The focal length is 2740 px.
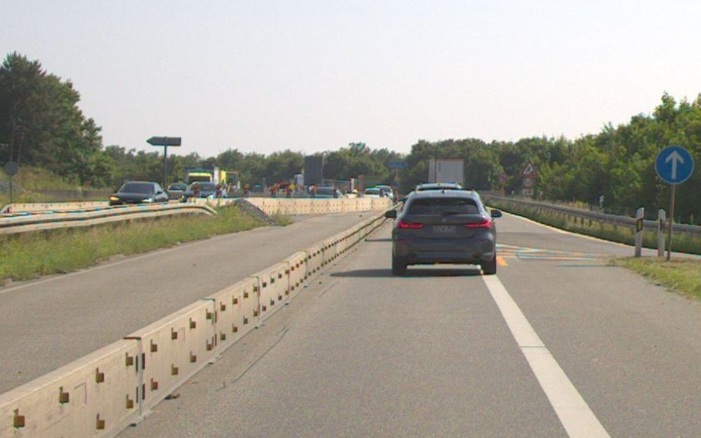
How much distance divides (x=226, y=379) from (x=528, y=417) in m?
3.59

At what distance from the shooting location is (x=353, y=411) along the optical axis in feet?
59.9

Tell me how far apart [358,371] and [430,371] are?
0.60 m

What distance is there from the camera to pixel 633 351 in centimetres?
2500

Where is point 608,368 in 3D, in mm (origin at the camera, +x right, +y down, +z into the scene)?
(2131, 1226, 22581)

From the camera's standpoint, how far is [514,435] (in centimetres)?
1657

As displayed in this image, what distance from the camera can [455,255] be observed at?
45.2 meters

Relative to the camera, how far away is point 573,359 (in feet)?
78.1

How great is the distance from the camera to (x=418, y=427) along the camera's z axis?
1717 cm

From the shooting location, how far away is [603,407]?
18.6 m

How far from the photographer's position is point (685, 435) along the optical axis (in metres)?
16.6

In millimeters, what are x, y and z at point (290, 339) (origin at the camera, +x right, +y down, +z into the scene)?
(-581, 1158, 26557)

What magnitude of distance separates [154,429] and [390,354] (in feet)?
24.9

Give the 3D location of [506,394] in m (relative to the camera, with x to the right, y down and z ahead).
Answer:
(1.14, 1.26, 19.88)

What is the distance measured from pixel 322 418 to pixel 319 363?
5248 millimetres

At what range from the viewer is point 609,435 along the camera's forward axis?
16.6 m

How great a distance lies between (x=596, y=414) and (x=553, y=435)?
5.31ft

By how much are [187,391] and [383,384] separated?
1.96 meters
